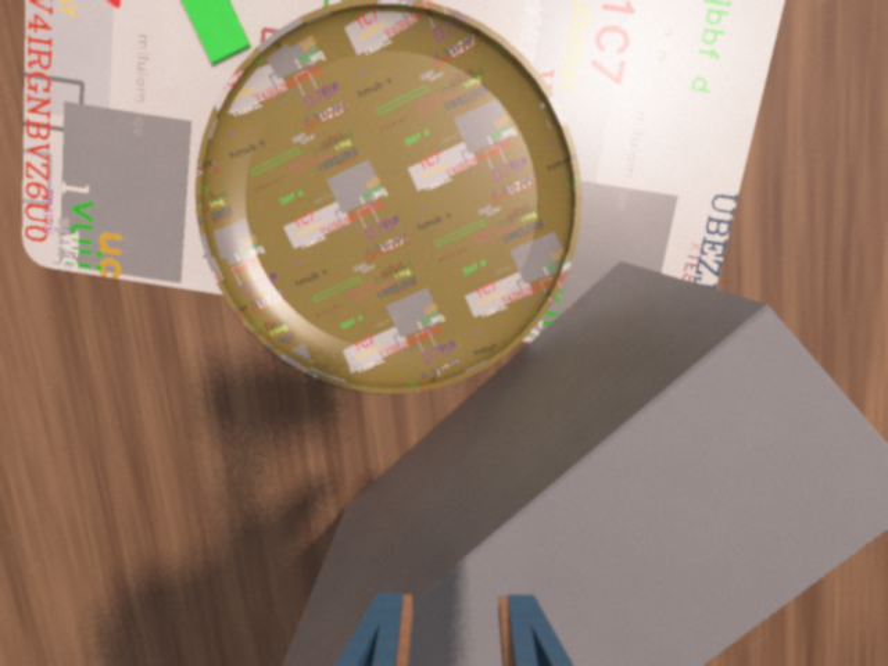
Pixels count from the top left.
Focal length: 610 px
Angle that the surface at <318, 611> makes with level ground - 90°
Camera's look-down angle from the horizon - 79°
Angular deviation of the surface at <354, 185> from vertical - 90°
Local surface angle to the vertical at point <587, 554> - 90°
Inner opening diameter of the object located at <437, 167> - 14.7 cm
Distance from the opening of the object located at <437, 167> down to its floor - 1.1 cm
